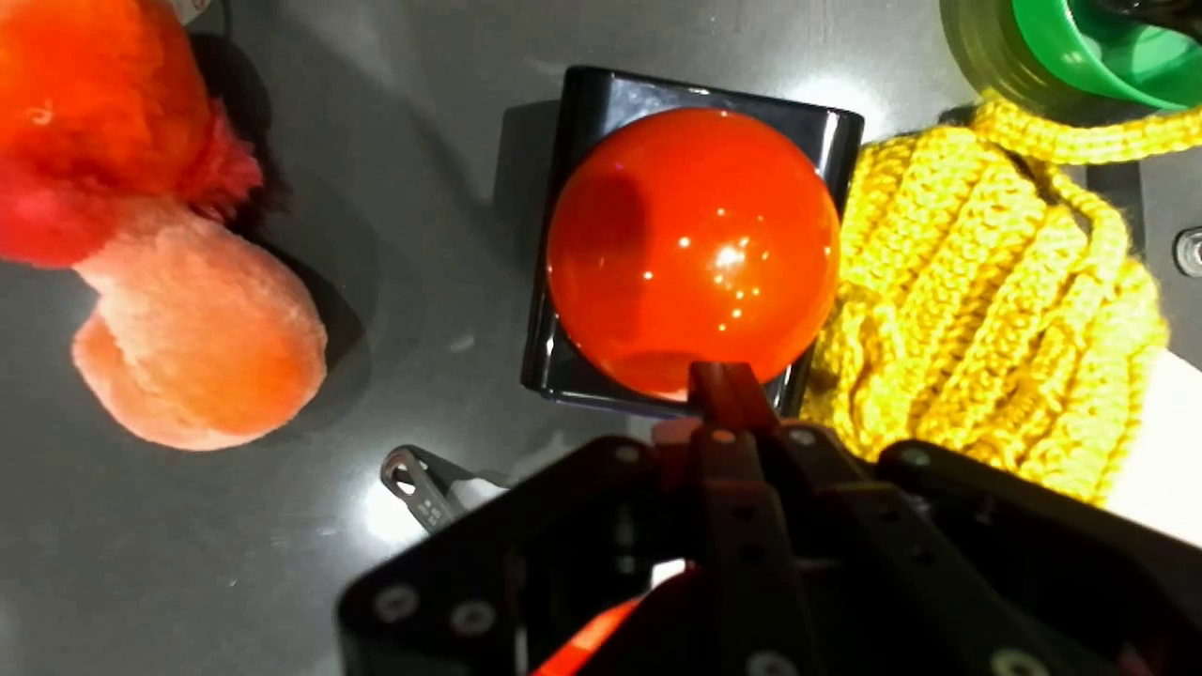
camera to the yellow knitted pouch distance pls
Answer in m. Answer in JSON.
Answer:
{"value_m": 0.251}
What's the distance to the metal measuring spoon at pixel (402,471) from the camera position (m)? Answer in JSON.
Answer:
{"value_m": 0.320}
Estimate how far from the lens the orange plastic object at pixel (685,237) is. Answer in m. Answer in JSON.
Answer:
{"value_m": 0.177}
